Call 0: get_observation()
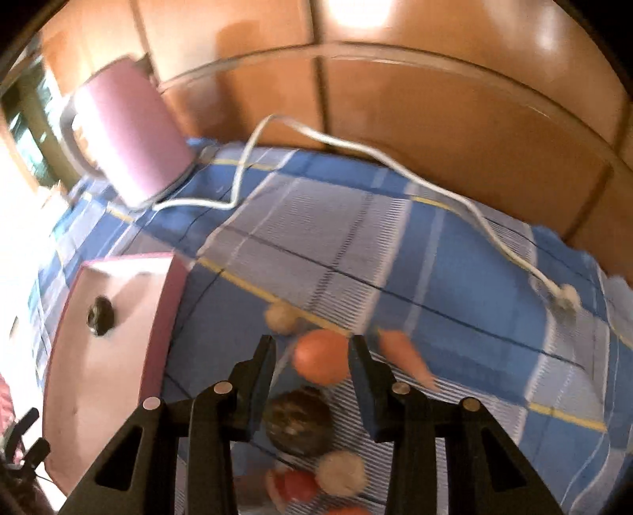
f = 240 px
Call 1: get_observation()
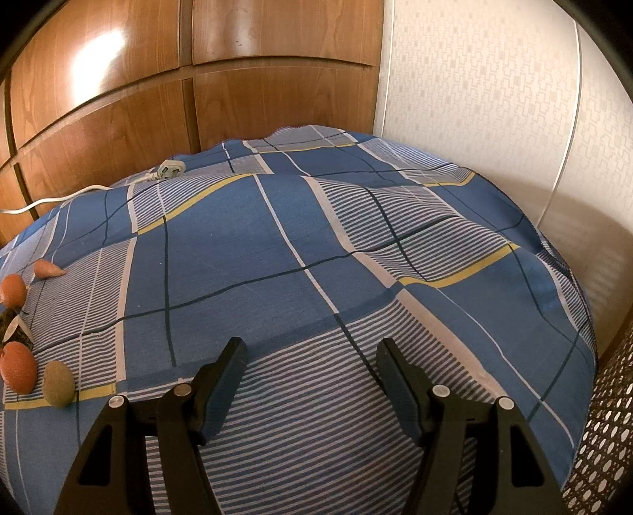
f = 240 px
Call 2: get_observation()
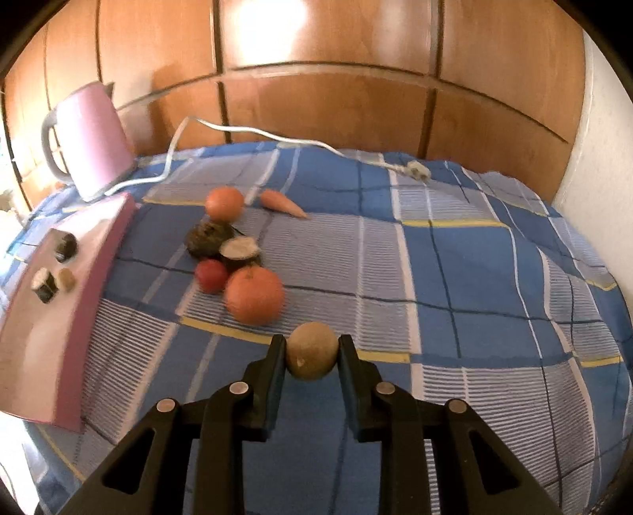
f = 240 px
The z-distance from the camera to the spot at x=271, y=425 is 2.6 in.
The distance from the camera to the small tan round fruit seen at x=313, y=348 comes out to 3.9 in.
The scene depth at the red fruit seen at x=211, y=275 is 6.5 in.
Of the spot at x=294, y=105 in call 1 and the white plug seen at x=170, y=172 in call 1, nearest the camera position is the white plug seen at x=170, y=172 in call 1.
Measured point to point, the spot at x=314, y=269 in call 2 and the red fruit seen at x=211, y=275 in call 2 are 3.2 in apart.
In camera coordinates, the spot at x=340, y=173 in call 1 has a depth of 10.8 in.
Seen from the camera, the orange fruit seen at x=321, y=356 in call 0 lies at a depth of 5.5 in.
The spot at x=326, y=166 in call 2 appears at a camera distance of 11.6 in.
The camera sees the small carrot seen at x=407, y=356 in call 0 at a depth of 5.9 in.
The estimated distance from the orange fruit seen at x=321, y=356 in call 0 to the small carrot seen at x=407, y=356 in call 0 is 2.4 in.
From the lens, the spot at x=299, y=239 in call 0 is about 9.0 in away.
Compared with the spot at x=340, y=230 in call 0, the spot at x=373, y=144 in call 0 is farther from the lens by 1.8 in.
